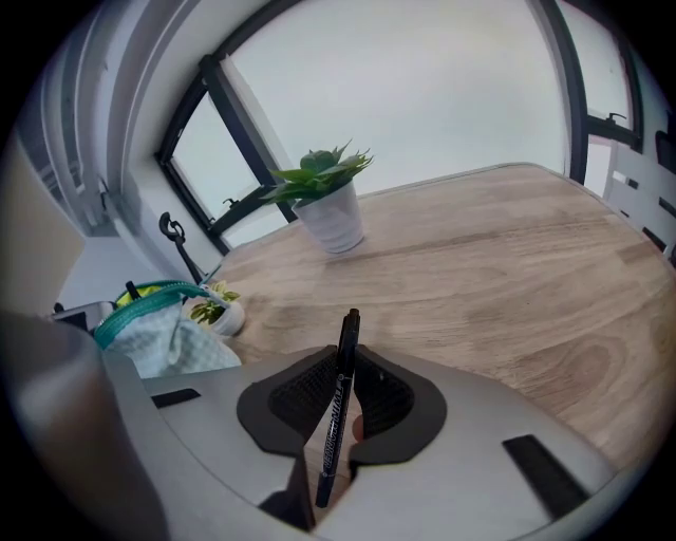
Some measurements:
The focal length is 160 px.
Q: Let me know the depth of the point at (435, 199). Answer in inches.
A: 11
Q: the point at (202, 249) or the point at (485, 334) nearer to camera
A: point at (485, 334)
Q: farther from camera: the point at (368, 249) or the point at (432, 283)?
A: point at (368, 249)
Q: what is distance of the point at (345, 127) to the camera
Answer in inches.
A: 23
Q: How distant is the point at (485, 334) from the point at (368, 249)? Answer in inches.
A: 7
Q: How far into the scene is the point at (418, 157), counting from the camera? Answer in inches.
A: 24
